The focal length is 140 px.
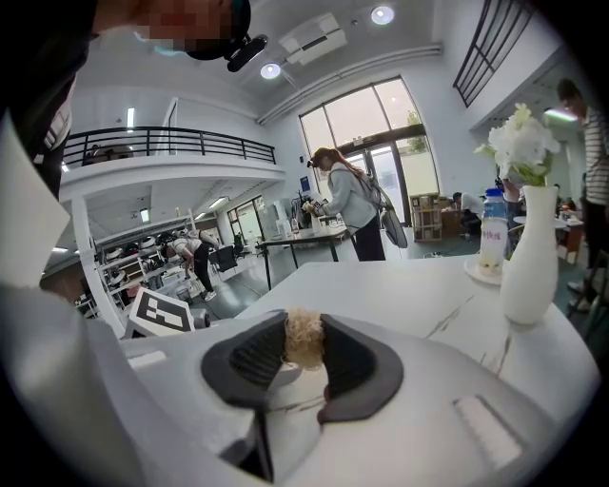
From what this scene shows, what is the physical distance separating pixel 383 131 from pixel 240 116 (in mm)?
4495

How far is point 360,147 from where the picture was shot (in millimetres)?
3577

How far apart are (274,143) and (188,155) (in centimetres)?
326.0

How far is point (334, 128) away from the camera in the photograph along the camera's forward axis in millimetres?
3744

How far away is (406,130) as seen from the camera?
2.790 m

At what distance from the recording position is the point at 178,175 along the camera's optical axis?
7.033 ft

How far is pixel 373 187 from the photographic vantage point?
110.2 centimetres

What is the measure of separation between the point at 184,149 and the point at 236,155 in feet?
4.797

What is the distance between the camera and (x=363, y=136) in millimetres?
3445

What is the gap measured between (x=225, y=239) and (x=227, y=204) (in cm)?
171.0

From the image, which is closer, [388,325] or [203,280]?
[388,325]

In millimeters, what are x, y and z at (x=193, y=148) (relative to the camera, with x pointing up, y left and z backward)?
(2258, 2660, -2517)

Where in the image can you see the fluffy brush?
(304, 340)

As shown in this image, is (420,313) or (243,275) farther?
(243,275)

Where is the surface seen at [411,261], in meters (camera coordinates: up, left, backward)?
(-0.055, -0.336, -0.396)

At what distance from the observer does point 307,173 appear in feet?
14.253

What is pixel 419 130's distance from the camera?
262.3 centimetres

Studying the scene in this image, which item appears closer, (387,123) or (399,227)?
(399,227)
